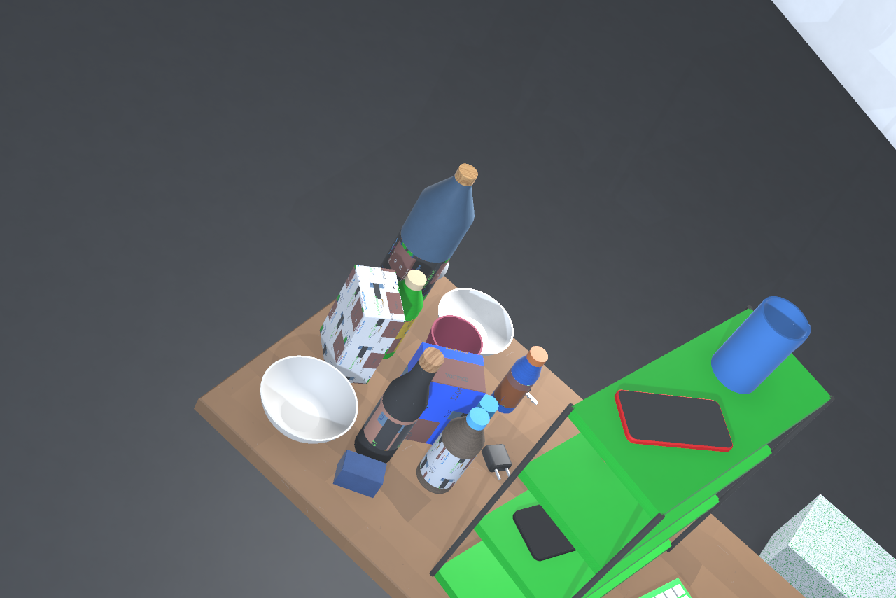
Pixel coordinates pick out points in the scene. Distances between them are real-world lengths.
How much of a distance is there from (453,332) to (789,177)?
2.533 m

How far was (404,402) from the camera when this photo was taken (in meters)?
1.741

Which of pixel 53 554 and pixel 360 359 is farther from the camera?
pixel 53 554

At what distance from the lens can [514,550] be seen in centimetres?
165.7

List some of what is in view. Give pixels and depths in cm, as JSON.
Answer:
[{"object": "block", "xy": [360, 473], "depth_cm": 177.4}, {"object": "bowl", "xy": [308, 399], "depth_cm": 186.5}]

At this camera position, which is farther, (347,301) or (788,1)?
(788,1)

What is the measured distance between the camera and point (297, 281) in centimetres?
306.6

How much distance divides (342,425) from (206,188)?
1452 mm

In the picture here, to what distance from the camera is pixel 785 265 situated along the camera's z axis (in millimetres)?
3898

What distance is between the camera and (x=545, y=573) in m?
1.655

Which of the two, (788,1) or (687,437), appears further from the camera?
(788,1)

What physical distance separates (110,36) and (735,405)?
7.529 ft

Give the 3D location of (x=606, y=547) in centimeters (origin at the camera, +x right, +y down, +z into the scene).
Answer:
(19.2, 30.1, 154.3)

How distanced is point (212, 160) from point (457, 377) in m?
1.585

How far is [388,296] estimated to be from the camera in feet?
6.022

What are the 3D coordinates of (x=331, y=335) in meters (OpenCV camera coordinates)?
(-0.174, 0.054, 1.909)

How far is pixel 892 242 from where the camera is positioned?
421.5cm

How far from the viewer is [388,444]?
1.805 meters
